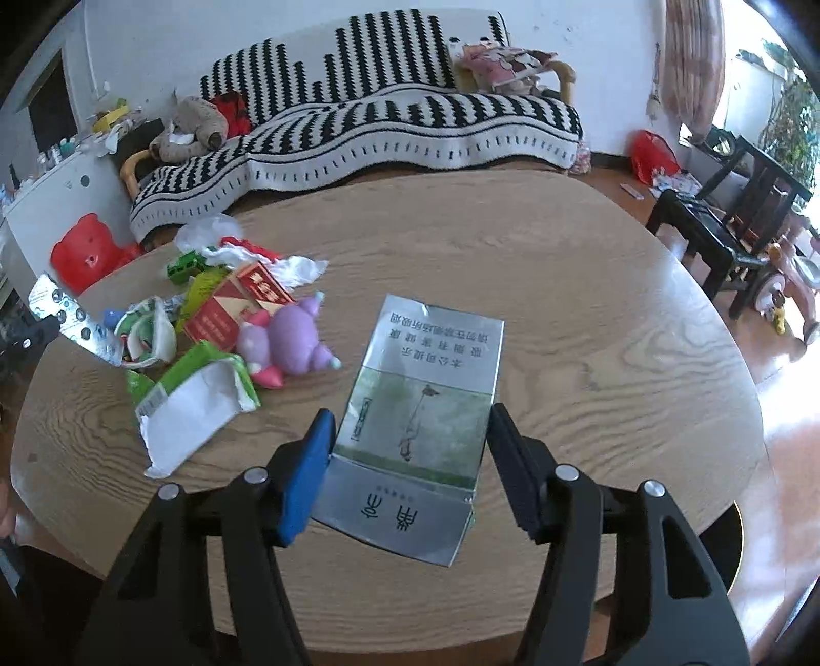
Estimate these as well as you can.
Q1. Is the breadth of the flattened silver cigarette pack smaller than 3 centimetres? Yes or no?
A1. No.

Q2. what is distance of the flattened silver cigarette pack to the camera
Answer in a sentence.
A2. It's 11.5 centimetres away.

